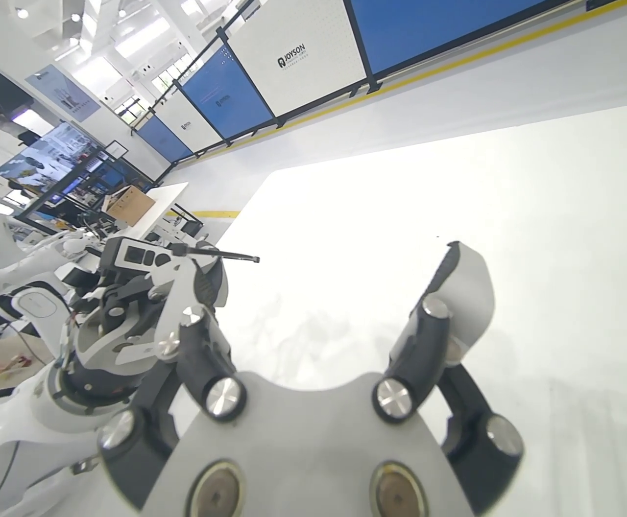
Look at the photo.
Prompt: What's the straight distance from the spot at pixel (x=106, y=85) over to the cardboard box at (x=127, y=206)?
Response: about 13.8ft

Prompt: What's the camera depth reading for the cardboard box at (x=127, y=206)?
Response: about 4.5ft

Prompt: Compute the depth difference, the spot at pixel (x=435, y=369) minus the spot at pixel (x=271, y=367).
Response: about -0.8ft

